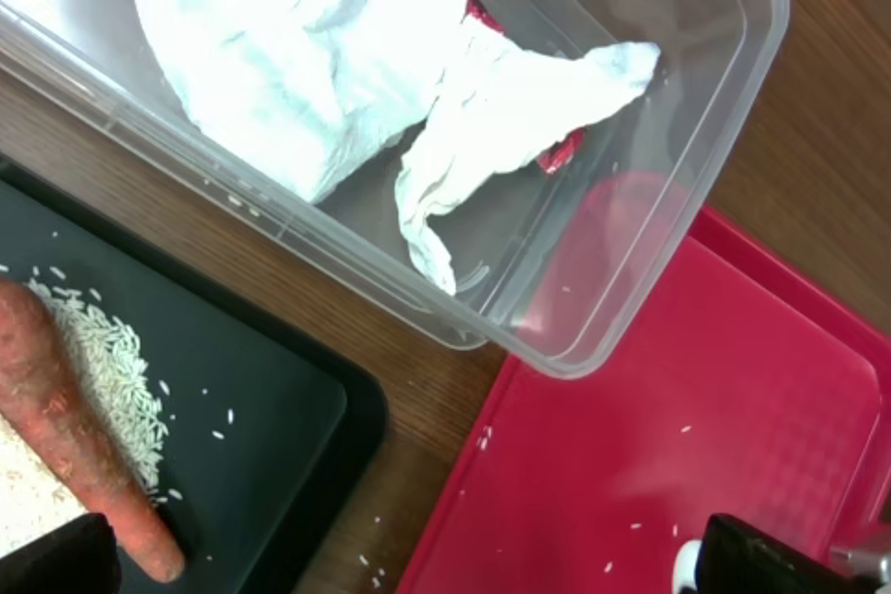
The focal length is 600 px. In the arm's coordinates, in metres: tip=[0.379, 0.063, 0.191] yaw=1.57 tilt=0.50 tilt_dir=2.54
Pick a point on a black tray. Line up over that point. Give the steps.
Black tray: at (266, 480)
Spot straight below the gripper: (285, 384)
Error right in the image ≈ -0.010 m
Error up in the image ≈ -0.047 m
Image right, in the arm's axes = (cos(yaw), sin(yaw)) = (cos(1.57), sin(1.57)) = (0.001, 1.000)
Image up, in the arm's axes = (-sin(yaw), cos(yaw)) = (-1.000, 0.001)
Move = error right · image right + error up · image up = -0.010 · (0.001, 1.000) + (-0.047) · (-1.000, 0.001) = (0.047, -0.010) m
New position = tip + move = (0.379, 0.063) + (0.047, -0.010) = (0.426, 0.053) m
Distance to move = √(0.047² + (-0.010)²) = 0.048 m
Lined up before moving (within 0.02 m)? 0.048 ≥ 0.02, so no
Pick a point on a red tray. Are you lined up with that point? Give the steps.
Red tray: at (740, 415)
Spot straight below the gripper: (285, 384)
Error right in the image ≈ 0.279 m
Error up in the image ≈ -0.030 m
Image right, in the arm's axes = (cos(yaw), sin(yaw)) = (cos(1.57), sin(1.57)) = (0.001, 1.000)
Image up, in the arm's axes = (-sin(yaw), cos(yaw)) = (-1.000, 0.001)
Move = error right · image right + error up · image up = 0.279 · (0.001, 1.000) + (-0.030) · (-1.000, 0.001) = (0.030, 0.279) m
New position = tip + move = (0.379, 0.063) + (0.030, 0.279) = (0.409, 0.342) m
Distance to move = √(0.030² + 0.279²) = 0.281 m
Lined up (within 0.02 m)? 0.281 ≥ 0.02, so no
